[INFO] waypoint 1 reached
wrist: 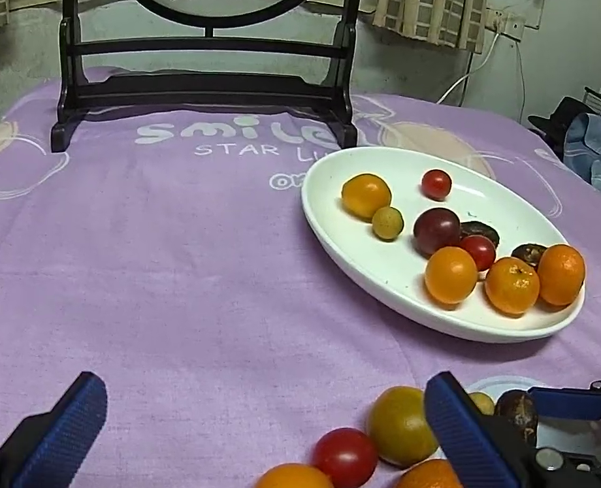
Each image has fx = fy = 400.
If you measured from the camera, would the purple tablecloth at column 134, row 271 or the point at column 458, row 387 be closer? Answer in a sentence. For the purple tablecloth at column 134, row 271 versus the point at column 458, row 387, closer to the camera is the point at column 458, row 387.
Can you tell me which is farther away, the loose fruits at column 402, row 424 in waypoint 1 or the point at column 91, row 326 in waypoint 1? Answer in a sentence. Of the loose fruits at column 402, row 424 in waypoint 1 and the point at column 91, row 326 in waypoint 1, the one with the larger depth is the point at column 91, row 326 in waypoint 1.
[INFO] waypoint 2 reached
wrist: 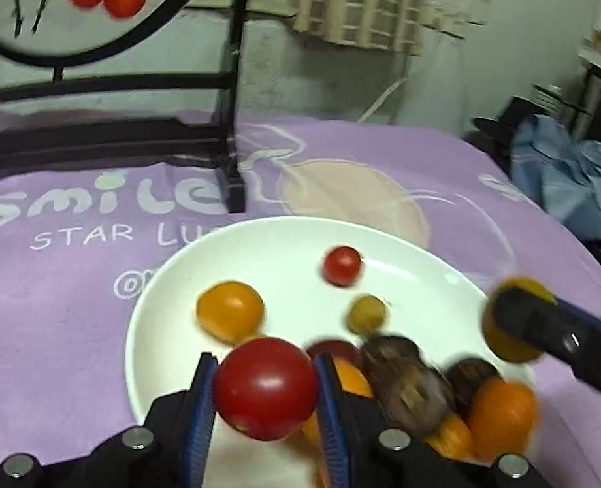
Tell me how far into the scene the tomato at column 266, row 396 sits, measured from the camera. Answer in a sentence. From where the picture was taken, the tomato at column 266, row 396 is about 0.097 meters away.
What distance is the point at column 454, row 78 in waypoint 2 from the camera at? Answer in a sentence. Looking through the camera, the point at column 454, row 78 in waypoint 2 is about 1.164 meters away.
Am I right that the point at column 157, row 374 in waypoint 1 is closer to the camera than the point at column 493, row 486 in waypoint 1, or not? no
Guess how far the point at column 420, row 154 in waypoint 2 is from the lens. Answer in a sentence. The distance between the lens and the point at column 420, row 154 in waypoint 2 is 0.539 meters.
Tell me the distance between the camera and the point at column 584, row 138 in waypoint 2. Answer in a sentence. The camera's distance to the point at column 584, row 138 in waypoint 2 comes out to 1.201 meters.
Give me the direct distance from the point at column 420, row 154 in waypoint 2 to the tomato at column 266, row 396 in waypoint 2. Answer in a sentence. The real-world distance between the point at column 420, row 154 in waypoint 2 and the tomato at column 266, row 396 in waypoint 2 is approximately 0.505 meters.
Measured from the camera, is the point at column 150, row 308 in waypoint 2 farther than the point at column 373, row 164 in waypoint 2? no
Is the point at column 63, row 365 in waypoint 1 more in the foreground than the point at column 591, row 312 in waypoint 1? yes
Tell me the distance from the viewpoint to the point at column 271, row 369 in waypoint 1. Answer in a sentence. Along the camera's viewing axis, the point at column 271, row 369 in waypoint 1 is 0.210 meters out.
